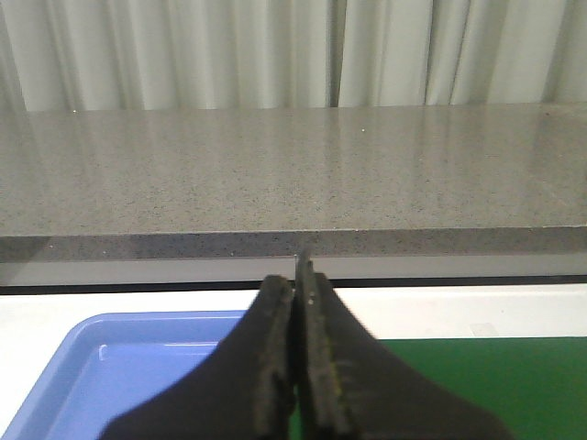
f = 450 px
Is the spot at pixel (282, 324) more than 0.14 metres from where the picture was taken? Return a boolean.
false
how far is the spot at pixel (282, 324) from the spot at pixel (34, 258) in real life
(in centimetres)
My estimate is 61.8 centimetres.
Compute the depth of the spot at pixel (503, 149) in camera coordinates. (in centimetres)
85.4 centimetres.
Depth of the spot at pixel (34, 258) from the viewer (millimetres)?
Depth: 605 millimetres.
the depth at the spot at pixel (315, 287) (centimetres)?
10.6 centimetres.
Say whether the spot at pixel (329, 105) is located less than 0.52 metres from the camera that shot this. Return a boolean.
false
